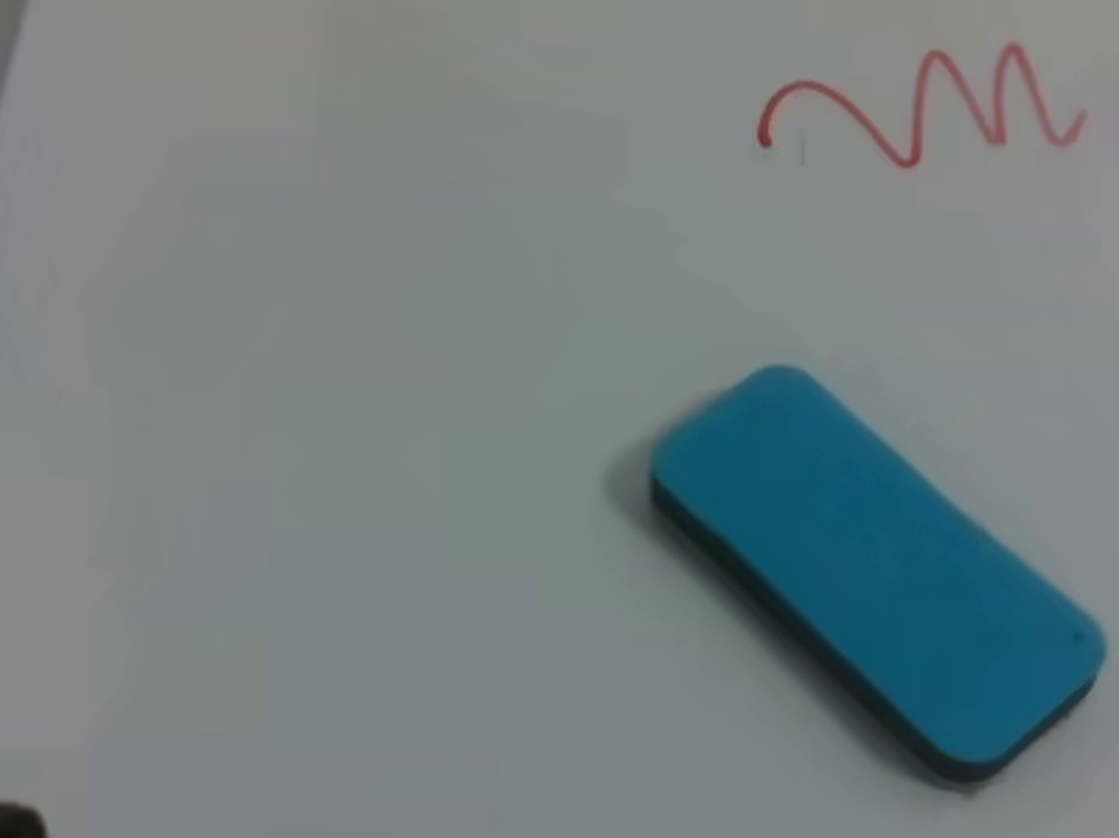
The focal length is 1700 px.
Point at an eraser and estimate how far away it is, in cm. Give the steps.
Position in the image: (876, 570)
Endpoints: (704, 404), (1047, 727)
Size in the image = √((1047 - 704)² + (727 - 404)²) = 471 px
Real size ≈ 11.0 cm
Depth = focal length · real size / size in the image = 1700 · 11.0 / 471 = 39.7 cm
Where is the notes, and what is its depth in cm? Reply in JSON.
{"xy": [924, 113], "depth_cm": 47.4}
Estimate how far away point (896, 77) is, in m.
0.480
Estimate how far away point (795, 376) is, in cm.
41.4
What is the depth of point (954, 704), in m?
0.363
